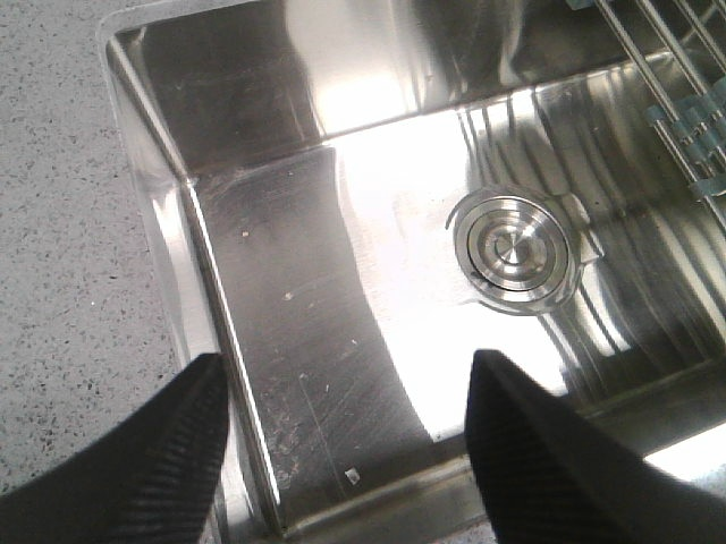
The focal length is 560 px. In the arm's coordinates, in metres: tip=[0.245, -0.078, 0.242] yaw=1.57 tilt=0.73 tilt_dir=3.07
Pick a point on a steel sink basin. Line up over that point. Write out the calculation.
Steel sink basin: pixel (339, 170)
Where the gripper would land: (310, 434)
Offset right in the picture ~ 0.021 m
Offset up in the picture ~ 0.241 m
Picture right, in the arm's axes = (cos(yaw), sin(yaw)) = (cos(1.57), sin(1.57)) = (0.001, 1.000)
Picture up, in the arm's axes = (-sin(yaw), cos(yaw)) = (-1.000, 0.001)
Move = offset right * picture right + offset up * picture up = 0.021 * (0.001, 1.000) + 0.241 * (-1.000, 0.001) = (-0.241, 0.021) m
New position = tip + move = (0.245, -0.078) + (-0.241, 0.021) = (0.004, -0.057) m
Length of the move = sqrt((-0.241)**2 + 0.021**2) = 0.242 m
Lined up to begin with (within 0.02 m)? 0.242 >= 0.02, so no
